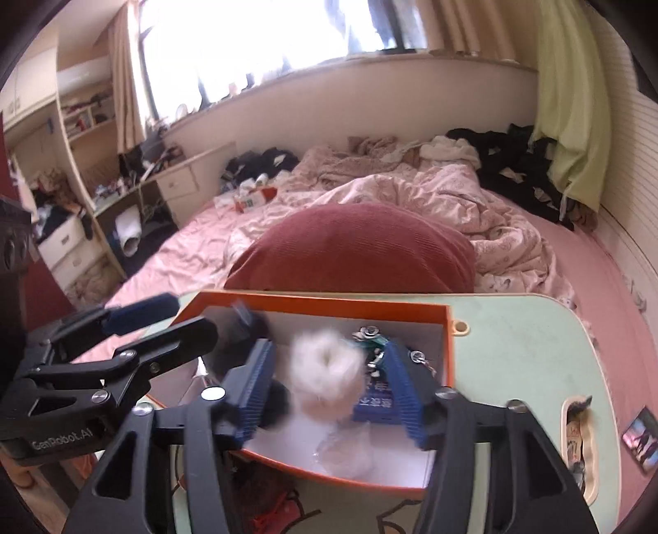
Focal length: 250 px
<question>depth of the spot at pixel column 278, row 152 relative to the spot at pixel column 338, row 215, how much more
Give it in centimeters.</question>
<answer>91 centimeters</answer>
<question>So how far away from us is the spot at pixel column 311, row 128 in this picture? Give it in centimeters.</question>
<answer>119 centimeters</answer>
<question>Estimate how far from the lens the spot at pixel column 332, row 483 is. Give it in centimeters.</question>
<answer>10 centimeters</answer>
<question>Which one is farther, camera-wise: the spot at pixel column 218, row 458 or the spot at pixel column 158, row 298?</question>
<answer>the spot at pixel column 158, row 298</answer>
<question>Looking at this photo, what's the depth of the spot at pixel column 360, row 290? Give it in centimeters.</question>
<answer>29 centimeters</answer>
